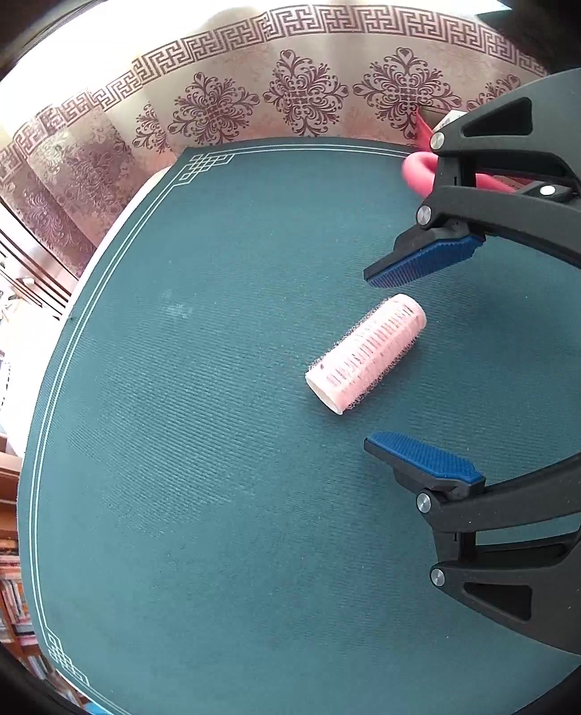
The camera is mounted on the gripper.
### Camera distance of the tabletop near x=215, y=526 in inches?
5.0 inches

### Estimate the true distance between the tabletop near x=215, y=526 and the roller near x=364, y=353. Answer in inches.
4.8 inches

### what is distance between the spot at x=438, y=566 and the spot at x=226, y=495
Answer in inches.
4.4 inches

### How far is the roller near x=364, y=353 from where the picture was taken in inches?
5.0 inches

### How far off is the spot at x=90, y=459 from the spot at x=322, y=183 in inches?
12.0 inches

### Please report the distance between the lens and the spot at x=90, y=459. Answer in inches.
5.8 inches

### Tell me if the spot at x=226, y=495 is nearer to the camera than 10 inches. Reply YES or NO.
YES

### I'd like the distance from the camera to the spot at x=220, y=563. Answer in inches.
4.6 inches

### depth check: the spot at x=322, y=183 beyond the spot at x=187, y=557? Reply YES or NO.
YES

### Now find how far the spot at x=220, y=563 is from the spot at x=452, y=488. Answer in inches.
5.1 inches

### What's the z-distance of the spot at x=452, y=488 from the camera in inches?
2.4 inches

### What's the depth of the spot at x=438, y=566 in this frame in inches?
2.2 inches

